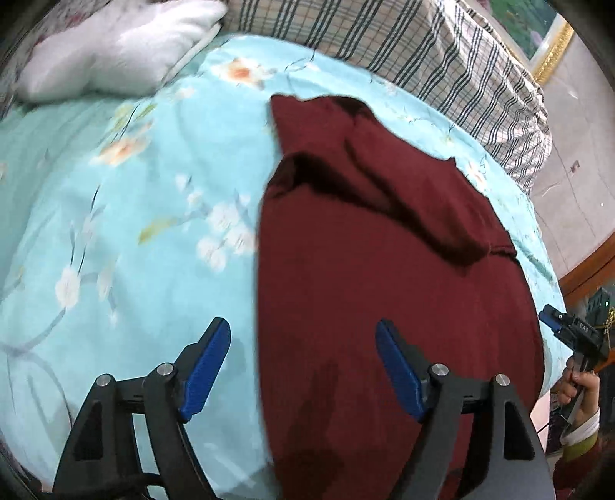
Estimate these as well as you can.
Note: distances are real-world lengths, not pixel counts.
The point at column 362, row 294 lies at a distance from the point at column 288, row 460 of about 12.9 cm.
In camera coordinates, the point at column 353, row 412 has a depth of 13.0 cm.
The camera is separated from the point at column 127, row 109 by 17.8 cm.
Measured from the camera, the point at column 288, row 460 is 10.0 cm away.
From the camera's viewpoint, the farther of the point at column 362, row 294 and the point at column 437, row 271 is the point at column 437, row 271.
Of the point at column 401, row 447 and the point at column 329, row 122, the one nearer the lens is the point at column 401, row 447.
